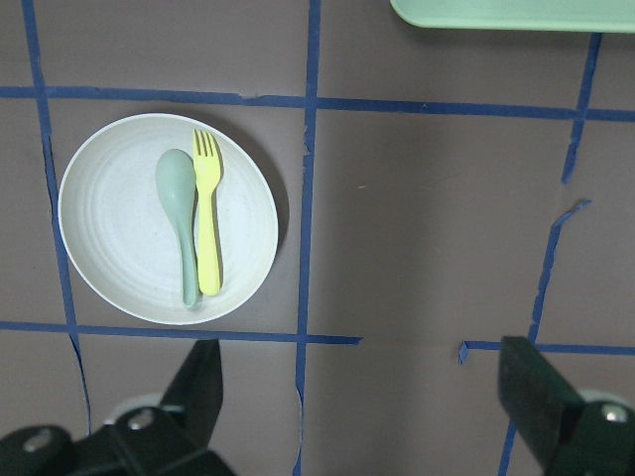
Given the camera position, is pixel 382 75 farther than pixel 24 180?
No

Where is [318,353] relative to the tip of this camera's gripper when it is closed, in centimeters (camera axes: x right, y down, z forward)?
(-1.9, 8.5, 33.0)

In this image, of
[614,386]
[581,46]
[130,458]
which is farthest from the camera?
[614,386]

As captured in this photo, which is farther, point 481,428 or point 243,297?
point 481,428

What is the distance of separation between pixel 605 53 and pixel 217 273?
0.397 m

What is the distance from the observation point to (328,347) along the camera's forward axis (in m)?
0.487

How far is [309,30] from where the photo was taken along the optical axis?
39.2 centimetres

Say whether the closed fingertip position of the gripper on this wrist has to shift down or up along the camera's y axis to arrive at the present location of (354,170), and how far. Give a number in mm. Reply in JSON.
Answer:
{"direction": "up", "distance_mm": 100}

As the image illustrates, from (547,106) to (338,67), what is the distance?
187 millimetres

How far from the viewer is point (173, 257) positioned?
1.493 feet

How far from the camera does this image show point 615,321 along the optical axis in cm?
47.4

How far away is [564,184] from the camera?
0.431 metres

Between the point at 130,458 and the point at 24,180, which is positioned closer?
the point at 130,458

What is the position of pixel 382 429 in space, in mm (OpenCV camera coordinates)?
(63, 216, 519)

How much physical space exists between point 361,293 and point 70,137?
31.0 centimetres

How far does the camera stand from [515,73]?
0.401m

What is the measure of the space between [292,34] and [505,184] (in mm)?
234

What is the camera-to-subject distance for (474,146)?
1.380 feet

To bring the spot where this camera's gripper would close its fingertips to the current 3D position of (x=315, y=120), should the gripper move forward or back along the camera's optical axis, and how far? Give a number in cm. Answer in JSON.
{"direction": "forward", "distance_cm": 25.6}

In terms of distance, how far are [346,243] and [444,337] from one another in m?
0.145

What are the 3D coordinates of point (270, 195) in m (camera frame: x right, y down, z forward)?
(-0.049, -0.036, 0.411)

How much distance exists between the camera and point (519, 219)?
0.441 metres

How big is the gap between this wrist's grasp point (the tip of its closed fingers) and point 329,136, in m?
0.291

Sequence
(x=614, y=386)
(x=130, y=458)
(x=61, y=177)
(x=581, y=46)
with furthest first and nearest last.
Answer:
(x=614, y=386)
(x=61, y=177)
(x=581, y=46)
(x=130, y=458)

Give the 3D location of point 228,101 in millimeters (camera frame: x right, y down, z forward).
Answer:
(-86, -120, 412)

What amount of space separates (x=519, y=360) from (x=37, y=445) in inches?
4.61

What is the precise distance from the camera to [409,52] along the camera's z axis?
39.6cm
